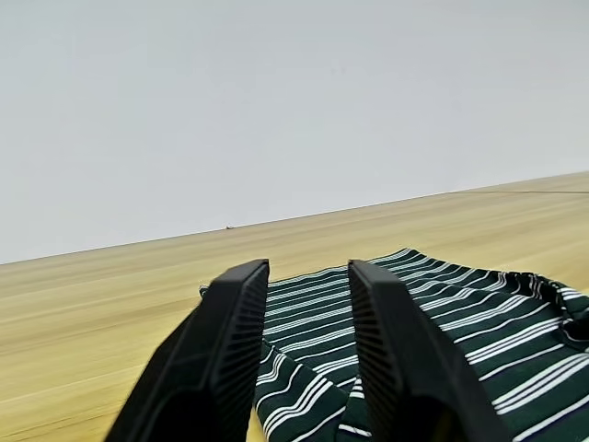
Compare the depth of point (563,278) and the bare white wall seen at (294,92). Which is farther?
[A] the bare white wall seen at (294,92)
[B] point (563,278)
A

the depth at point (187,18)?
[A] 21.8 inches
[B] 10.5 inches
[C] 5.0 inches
A

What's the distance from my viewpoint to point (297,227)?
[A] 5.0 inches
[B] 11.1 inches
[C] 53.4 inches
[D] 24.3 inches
D

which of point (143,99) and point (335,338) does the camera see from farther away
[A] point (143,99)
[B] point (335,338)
A

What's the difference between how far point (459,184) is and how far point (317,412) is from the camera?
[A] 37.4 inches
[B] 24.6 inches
B

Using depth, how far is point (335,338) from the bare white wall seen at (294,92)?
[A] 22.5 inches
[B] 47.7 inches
A

